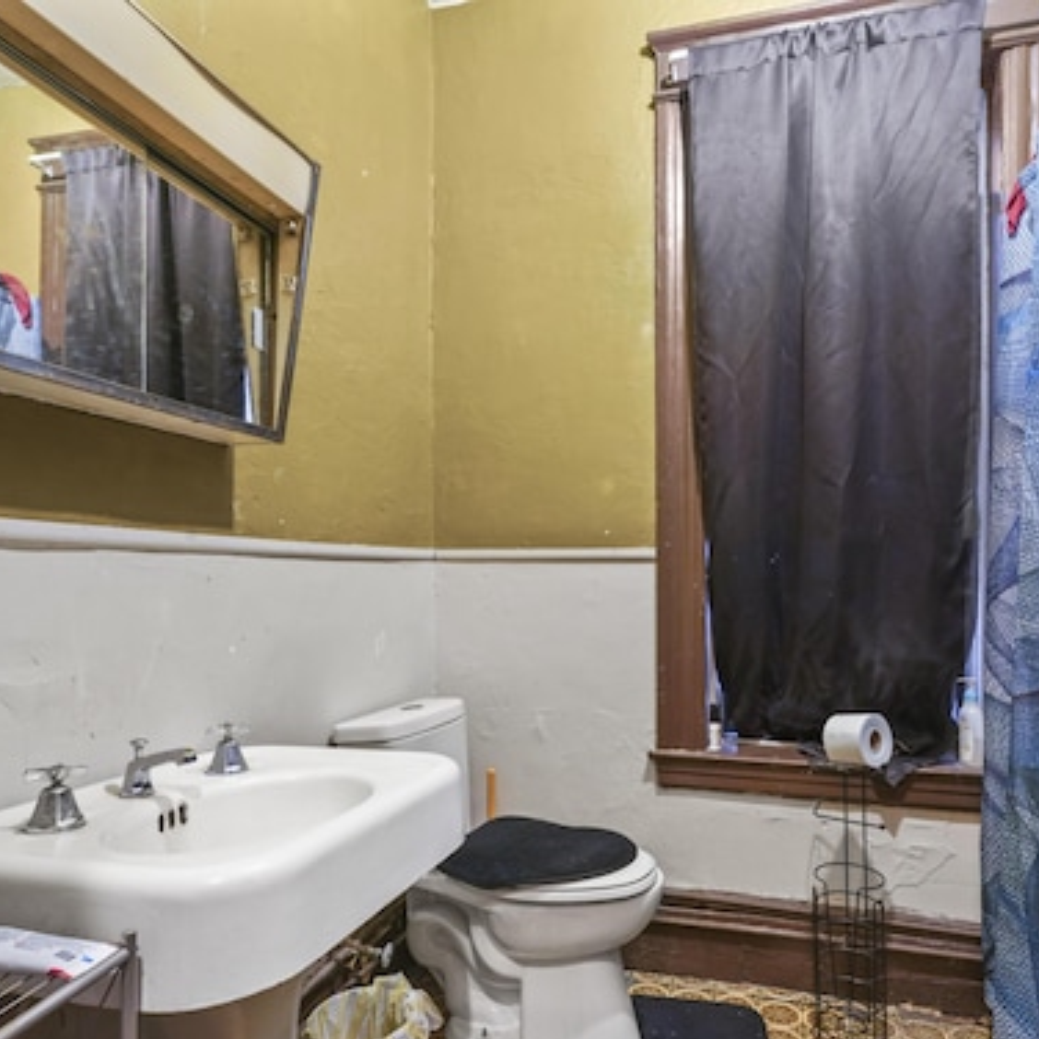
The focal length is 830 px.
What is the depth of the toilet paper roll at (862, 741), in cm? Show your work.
Opposite edges: (822, 741), (893, 741)
True size ≈ 15.6 cm
Apparent size = 893 - 822 = 71 px
Depth = focal length · true size / apparent size = 830 · 15.6 / 71 = 182.4 cm
